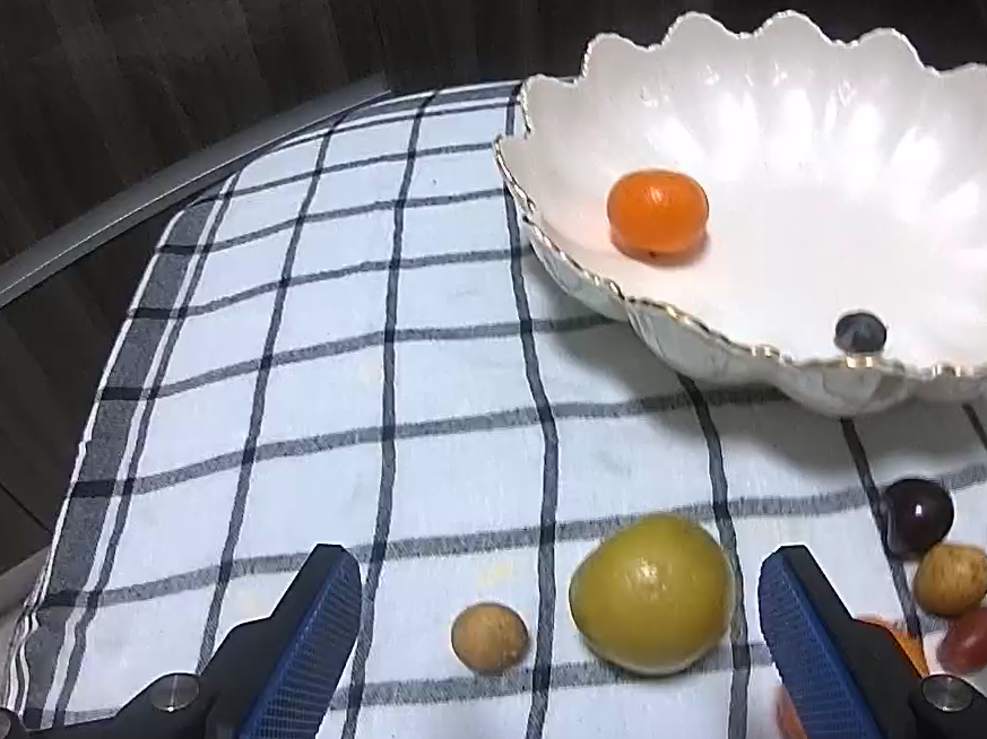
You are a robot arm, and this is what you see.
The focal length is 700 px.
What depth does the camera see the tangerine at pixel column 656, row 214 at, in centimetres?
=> Looks like 30 centimetres.
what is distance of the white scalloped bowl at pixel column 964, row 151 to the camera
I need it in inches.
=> About 13 inches from the camera.
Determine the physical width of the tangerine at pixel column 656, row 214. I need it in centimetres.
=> Approximately 5 centimetres.
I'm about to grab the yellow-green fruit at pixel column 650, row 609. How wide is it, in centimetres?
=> It's about 5 centimetres across.
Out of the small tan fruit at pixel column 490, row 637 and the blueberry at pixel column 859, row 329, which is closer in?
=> It looks like the small tan fruit is nearer.
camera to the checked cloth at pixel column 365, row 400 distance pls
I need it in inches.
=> 11 inches.
